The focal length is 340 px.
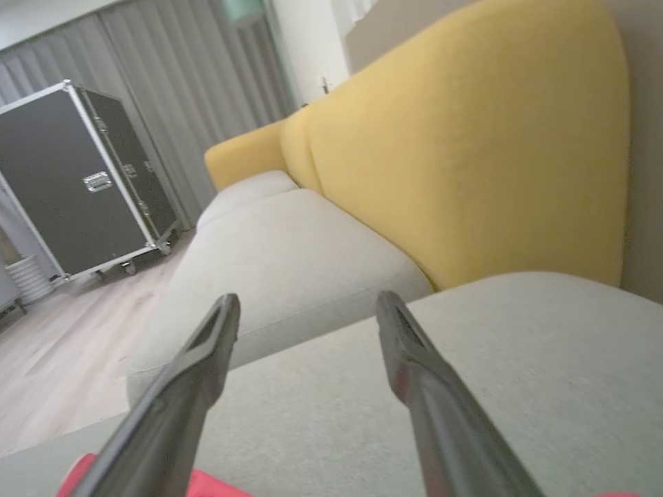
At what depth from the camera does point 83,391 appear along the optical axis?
1121mm

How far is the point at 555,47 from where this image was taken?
46.0 centimetres

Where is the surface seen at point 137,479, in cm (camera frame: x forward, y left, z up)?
(5.2, 3.3, -3.9)

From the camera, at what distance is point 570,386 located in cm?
24.9

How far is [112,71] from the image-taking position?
295.0 centimetres

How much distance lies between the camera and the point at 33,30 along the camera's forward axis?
2.72 meters

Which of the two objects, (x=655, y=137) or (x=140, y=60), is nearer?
(x=655, y=137)

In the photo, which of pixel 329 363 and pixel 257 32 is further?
pixel 257 32

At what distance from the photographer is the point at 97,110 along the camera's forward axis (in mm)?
2223

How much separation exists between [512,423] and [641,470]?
6.7 centimetres

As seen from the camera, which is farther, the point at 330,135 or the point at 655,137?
the point at 330,135

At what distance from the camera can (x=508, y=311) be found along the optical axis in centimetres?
35.6

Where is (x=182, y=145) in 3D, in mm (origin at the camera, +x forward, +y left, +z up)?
(3225, 1427, 982)

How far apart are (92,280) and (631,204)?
3.20m

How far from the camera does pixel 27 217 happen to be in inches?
83.34

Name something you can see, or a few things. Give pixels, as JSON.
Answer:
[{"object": "red shorts", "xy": [206, 487]}]

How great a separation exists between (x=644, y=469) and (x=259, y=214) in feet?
3.60

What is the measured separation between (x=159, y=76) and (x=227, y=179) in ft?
4.33
